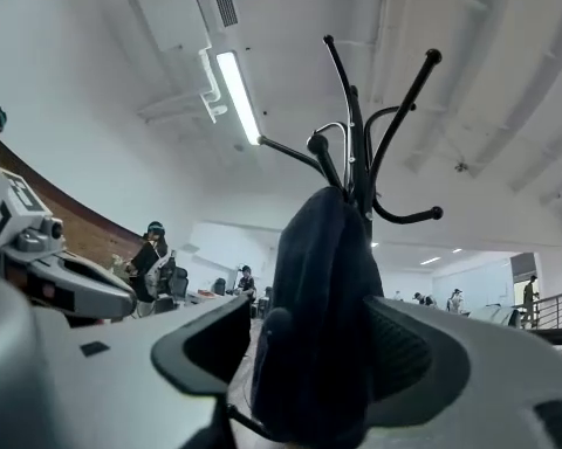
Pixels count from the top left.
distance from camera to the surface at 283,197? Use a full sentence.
The surface at 283,197 sits 10.4 ft from the camera.
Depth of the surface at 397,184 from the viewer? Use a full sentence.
In this image, the depth of the surface at 397,184 is roughly 9.1 ft.
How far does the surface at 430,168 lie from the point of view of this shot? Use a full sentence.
In camera coordinates, the surface at 430,168 has a depth of 8.3 ft.
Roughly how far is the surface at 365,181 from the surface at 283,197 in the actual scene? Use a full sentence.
The distance from the surface at 365,181 to the surface at 283,197 is 9.7 ft.
